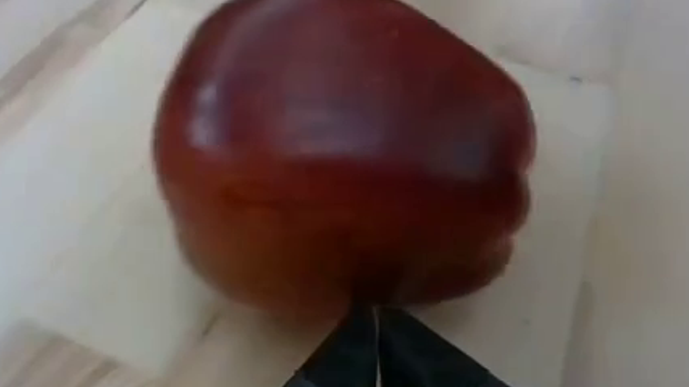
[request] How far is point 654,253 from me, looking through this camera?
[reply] The camera is 5.5 inches from point 654,253.
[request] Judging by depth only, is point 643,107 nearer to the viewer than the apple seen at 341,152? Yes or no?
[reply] No
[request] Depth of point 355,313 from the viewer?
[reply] 3.9 inches.
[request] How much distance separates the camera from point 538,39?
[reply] Estimated at 7.7 inches.
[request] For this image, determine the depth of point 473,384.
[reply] The depth is 2.7 inches.
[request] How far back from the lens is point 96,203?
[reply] 5.9 inches or so.
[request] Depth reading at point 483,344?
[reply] Close to 4.9 inches.
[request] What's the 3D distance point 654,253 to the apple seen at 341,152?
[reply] Somewhere around 3.8 inches.
